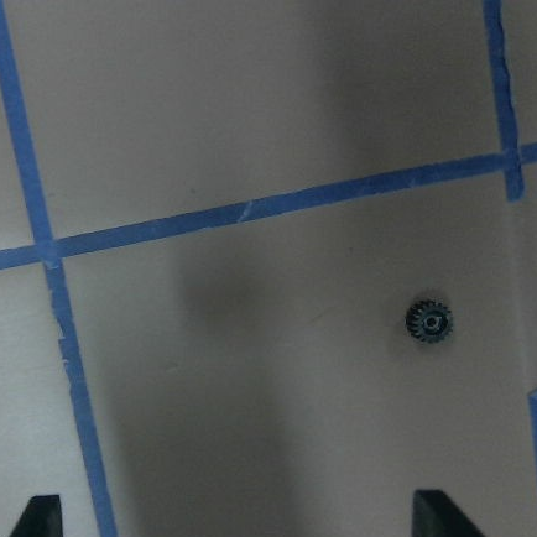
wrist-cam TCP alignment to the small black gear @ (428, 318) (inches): right by 4.4; up by 1.2
